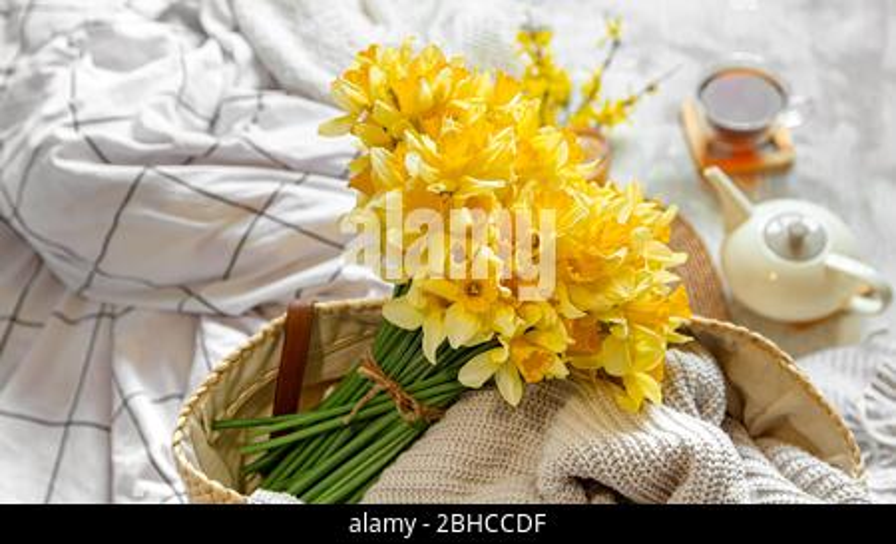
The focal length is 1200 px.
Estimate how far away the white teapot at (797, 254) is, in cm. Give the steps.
Endpoints: (704, 171), (888, 305)
True size ≈ 25.3 cm
Size in the image = √((888 - 704)² + (305 - 171)²) = 228 px
Depth = focal length × true size / size in the image = 1200 × 25.3 / 228 = 133.2 cm
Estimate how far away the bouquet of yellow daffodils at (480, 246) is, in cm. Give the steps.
Endpoints: (548, 60), (262, 488)
True size ≈ 33.4 cm
Size in the image = √((548 - 262)² + (488 - 60)²) = 515 px
Depth = focal length × true size / size in the image = 1200 × 33.4 / 515 = 77.8 cm
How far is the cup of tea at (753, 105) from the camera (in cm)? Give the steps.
Endpoints: (724, 61), (761, 147)
True size ≈ 11.7 cm
Size in the image = √((761 - 724)² + (147 - 61)²) = 94 px
Depth = focal length × true size / size in the image = 1200 × 11.7 / 94 = 149.4 cm
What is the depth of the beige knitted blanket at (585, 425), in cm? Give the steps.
Endpoints: (366, 491), (867, 491)
True size ≈ 34.9 cm
Size in the image = 867 - 366 = 501 px
Depth = focal length × true size / size in the image = 1200 × 34.9 / 501 = 83.6 cm
